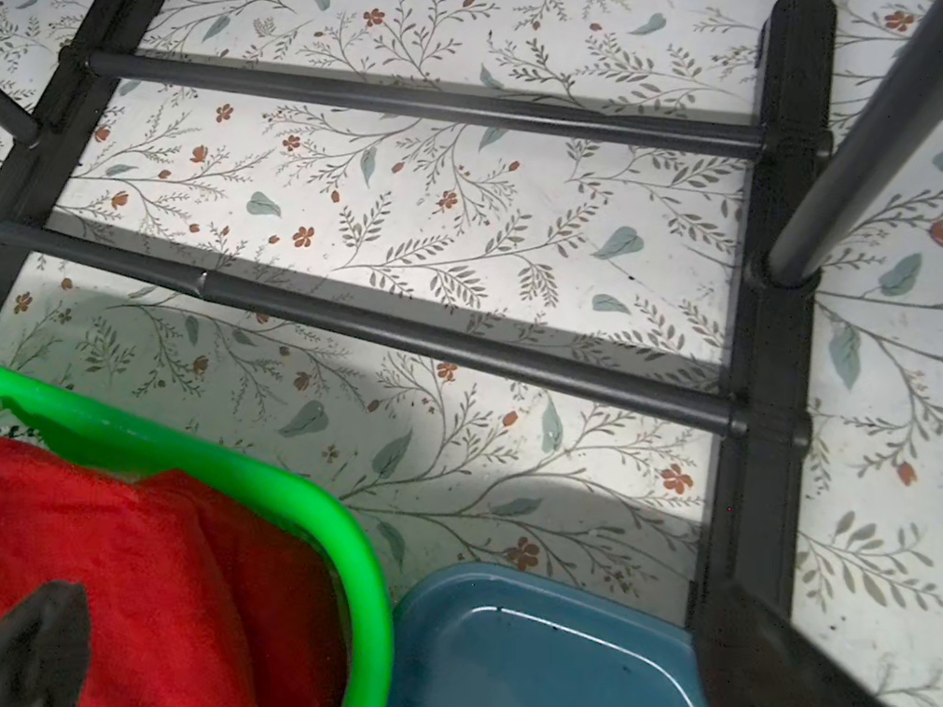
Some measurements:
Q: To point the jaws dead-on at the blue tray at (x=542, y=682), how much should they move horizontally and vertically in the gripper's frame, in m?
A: 0.069 metres to the right / 0.224 metres down.
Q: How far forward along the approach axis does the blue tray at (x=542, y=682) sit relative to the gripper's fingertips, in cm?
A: Approx. 12.9 centimetres.
